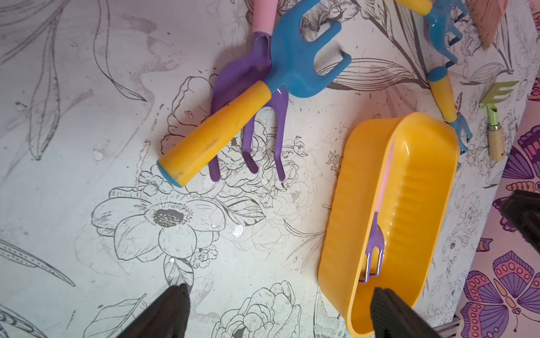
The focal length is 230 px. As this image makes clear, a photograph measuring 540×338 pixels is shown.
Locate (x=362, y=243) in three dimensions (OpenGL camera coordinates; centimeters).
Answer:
(9.3, -7.1, -23.3)

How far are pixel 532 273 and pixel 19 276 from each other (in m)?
0.88

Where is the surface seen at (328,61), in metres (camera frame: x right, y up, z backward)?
(0.062, 0.107, -0.246)

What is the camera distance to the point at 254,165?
0.22m

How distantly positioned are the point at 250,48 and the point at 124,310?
23.0cm

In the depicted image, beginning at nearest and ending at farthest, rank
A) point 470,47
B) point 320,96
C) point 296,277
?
point 320,96
point 296,277
point 470,47

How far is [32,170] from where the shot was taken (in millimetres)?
155

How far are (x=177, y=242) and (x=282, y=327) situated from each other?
0.585ft

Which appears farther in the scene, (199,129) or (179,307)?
(199,129)

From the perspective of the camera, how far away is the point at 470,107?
421 mm

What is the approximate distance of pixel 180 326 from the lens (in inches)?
3.77

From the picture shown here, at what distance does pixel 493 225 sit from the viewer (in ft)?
1.96

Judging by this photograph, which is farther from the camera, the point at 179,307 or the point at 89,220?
the point at 89,220

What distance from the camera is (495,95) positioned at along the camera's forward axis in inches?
17.44

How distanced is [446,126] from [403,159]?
0.08m

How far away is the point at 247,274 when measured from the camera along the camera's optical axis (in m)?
0.25

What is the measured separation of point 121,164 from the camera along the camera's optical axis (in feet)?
0.58

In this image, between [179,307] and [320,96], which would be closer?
[179,307]

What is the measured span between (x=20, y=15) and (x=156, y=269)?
17.9 centimetres

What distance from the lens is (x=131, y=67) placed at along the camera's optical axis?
0.17 metres

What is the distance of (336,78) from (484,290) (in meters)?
0.72

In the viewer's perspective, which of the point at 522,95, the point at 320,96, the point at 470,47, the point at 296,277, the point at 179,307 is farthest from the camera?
the point at 522,95

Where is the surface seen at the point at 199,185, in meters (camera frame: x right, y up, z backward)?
(-0.061, -0.013, -0.208)
